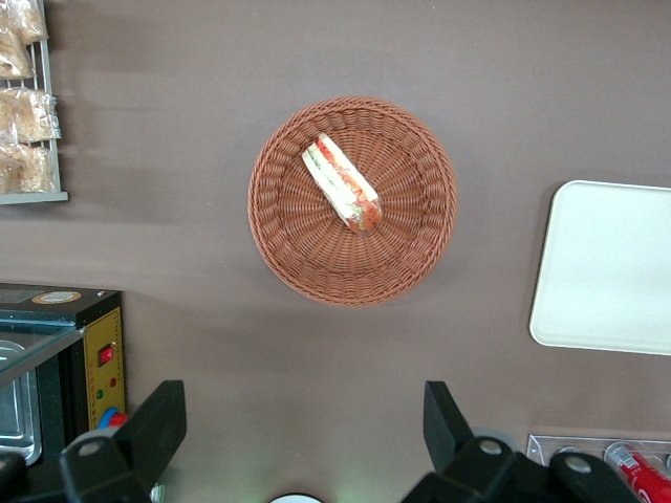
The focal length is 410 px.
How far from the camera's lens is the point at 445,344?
669 mm

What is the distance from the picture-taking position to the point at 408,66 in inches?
23.05

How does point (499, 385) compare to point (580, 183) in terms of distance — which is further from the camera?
point (499, 385)

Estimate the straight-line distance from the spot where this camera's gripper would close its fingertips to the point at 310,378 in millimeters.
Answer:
542

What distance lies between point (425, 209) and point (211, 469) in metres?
0.584

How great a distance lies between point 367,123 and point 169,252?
36.5cm

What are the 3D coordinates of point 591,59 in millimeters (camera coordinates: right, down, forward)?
(364, -285, 581)

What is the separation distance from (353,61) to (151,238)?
409 millimetres

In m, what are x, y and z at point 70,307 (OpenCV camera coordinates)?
(-0.375, 0.071, 0.567)

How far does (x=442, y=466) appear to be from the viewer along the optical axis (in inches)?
4.65

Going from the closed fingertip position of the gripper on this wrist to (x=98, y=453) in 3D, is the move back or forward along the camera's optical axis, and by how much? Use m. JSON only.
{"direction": "back", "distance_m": 0.060}

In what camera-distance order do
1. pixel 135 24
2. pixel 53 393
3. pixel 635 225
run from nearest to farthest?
pixel 53 393, pixel 135 24, pixel 635 225

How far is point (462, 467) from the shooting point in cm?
9.6

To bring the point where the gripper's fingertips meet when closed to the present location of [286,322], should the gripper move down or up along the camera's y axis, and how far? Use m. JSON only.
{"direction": "down", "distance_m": 0.054}

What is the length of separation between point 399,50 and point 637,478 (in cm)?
74.7

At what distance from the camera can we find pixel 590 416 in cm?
69.1

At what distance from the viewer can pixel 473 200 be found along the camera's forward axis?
62.2cm

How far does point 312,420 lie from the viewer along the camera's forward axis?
2.290 feet

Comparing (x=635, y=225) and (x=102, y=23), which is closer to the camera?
(x=102, y=23)

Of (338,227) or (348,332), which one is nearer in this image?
(338,227)

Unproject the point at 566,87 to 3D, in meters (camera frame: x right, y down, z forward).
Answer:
(0.333, -0.247, 0.589)

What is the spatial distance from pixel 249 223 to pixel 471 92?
385 millimetres

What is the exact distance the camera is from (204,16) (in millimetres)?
576

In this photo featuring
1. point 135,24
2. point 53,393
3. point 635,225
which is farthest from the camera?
point 635,225

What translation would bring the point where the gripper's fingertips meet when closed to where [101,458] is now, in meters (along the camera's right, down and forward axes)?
(-0.047, -0.002, -0.062)

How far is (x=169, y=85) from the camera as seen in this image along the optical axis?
23.41 inches

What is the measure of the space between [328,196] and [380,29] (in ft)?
0.861
